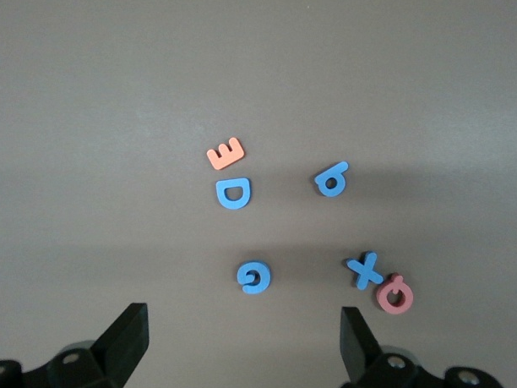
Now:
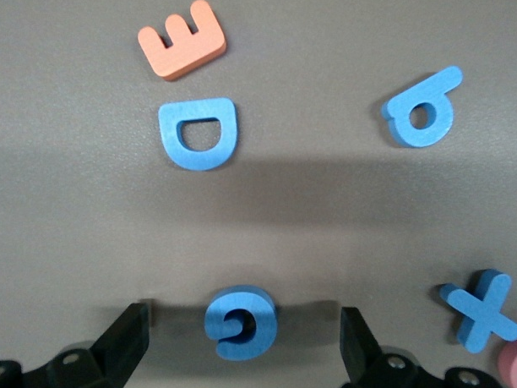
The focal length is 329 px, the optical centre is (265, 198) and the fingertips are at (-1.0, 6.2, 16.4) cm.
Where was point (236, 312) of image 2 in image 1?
[251, 271]
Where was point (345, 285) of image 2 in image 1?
[301, 259]
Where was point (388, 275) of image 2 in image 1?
[321, 255]
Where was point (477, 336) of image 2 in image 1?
[362, 282]
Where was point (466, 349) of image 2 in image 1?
[358, 288]
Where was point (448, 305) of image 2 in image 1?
[348, 268]
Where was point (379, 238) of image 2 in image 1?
[316, 238]
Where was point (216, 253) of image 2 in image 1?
[242, 245]
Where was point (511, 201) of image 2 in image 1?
[376, 219]
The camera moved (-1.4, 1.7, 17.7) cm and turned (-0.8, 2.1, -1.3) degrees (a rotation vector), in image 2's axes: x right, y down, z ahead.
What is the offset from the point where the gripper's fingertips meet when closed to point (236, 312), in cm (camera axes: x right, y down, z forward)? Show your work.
Same point in image 1: (251, 271)
Lens distortion: small
Corrected for the turn = (251, 271) rotated by (0.8, -2.1, 1.3) degrees = (237, 266)
Disparity in y = 266 - 312 = -46 px
Pixels from centre = 266 - 198 = 68 px
Depth = (focal length * move down - pixels from centre * move ahead) / disparity = (329 * 1.7 - 68 * 17.7) / (-46) = (559.3 - 1203.6) / (-46) = -644.3 / (-46) = 14.0 cm
Right of the camera = (x - centre x) * depth / focal length = (236 - 265) * 14.0 / 329 = -1.2 cm
Down from the camera = (y - centre y) * depth / focal length = (312 - 198) * 14.0 / 329 = 4.9 cm
Offset = (right, down, depth) - fingertips = (-1.2, 4.9, 14.0) - (-1.0, 6.2, 16.4) = (-0.2, -1.3, -2.4) cm
Would the fingertips close on that exact spot? maybe
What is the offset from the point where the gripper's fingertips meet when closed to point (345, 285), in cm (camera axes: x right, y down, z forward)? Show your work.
Same point in image 1: (301, 259)
Lens distortion: small
Corrected for the turn = (301, 259) rotated by (0.8, -2.1, 1.3) degrees = (287, 255)
Disparity in x = 287 - 345 = -58 px
Pixels from centre = 287 - 265 = 22 px
Depth = (focal length * move right - pixels from centre * move ahead) / disparity = (329 * (-1.4) - 22 * 17.7) / (-58) = (-460.6 - 389.4) / (-58) = -850 / (-58) = 14.7 cm
Right of the camera = (x - centre x) * depth / focal length = (345 - 265) * 14.7 / 329 = 3.6 cm
Down from the camera = (y - centre y) * depth / focal length = (285 - 198) * 14.7 / 329 = 3.9 cm
Offset = (right, down, depth) - fingertips = (3.6, 3.9, 14.7) - (-1.0, 6.2, 16.4) = (4.6, -2.3, -1.7) cm
Would the fingertips close on that exact spot? no
